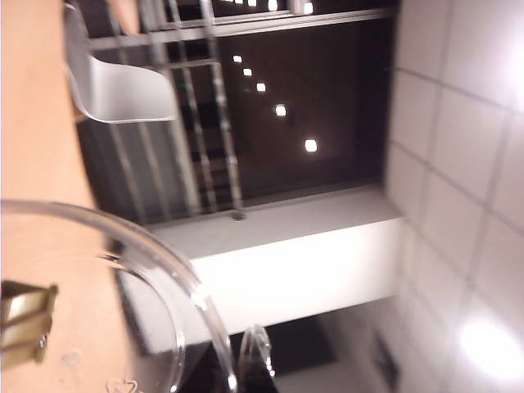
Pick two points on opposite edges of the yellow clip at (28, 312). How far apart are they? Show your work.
True span: about 2.8 cm
Edges: (25, 362), (30, 284)
Span in the image = sqrt((30 - 25)^2 + (362 - 284)^2) = 78 px
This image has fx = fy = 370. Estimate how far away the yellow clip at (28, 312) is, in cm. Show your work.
Distance from the camera = focal length * true span / span in the image = 370 * 2.8 / 78 = 13.3 cm
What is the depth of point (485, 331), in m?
2.276
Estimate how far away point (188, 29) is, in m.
2.822
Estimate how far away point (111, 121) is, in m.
1.837
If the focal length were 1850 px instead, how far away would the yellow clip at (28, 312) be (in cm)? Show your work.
Distance from the camera = focal length * true span / span in the image = 1850 * 2.8 / 78 = 66.4 cm
